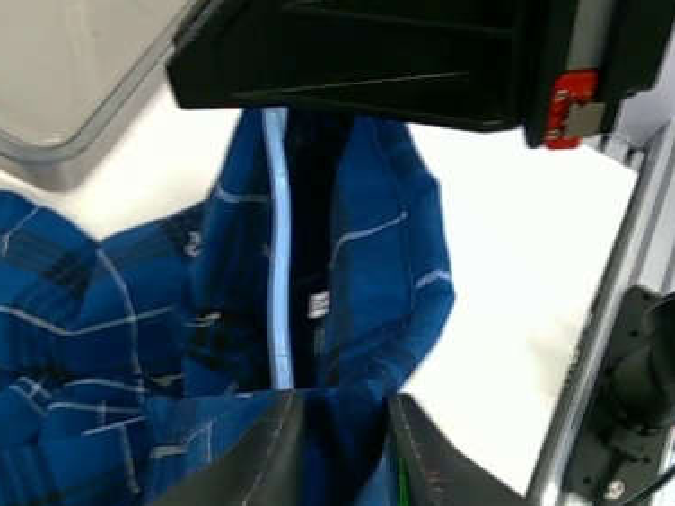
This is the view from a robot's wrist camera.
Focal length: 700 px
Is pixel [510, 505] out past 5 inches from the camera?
no
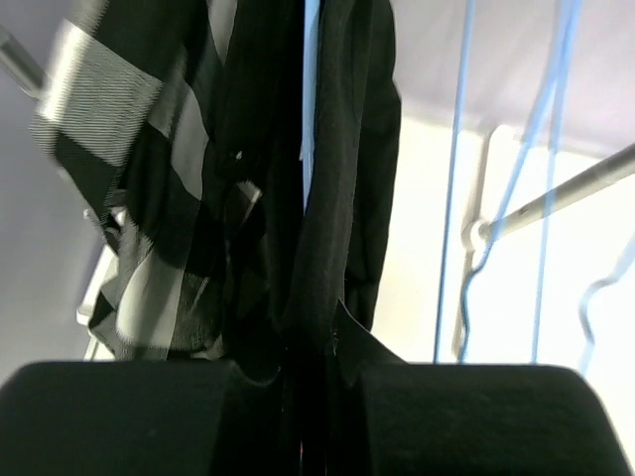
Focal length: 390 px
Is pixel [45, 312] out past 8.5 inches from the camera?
yes
